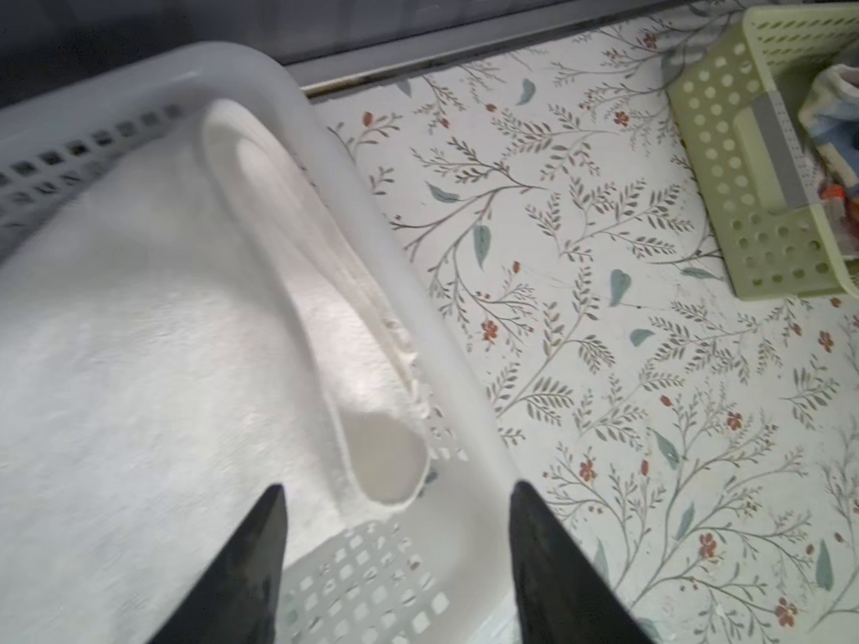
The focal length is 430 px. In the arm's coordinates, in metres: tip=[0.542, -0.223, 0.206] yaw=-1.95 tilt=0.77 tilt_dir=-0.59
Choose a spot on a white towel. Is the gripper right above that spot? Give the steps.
White towel: at (32, 458)
Spot straight below the gripper: (357, 470)
Offset right in the picture ~ -0.128 m
Offset up in the picture ~ 0.001 m
Picture right, in the arm's axes = (cos(yaw), sin(yaw)) = (cos(-1.95), sin(-1.95)) = (-0.370, -0.929)
Picture up, in the arm's axes = (-sin(yaw), cos(yaw)) = (0.929, -0.370)
Move = offset right * picture right + offset up * picture up = -0.128 * (-0.370, -0.929) + 0.001 * (0.929, -0.370) = (0.048, 0.119) m
Goal = tip + move = (0.542, -0.223) + (0.048, 0.119) = (0.590, -0.104) m
Distance to move = sqrt(0.048**2 + 0.119**2) = 0.128 m
Lined up (within 0.02 m)? 0.128 >= 0.02, so no
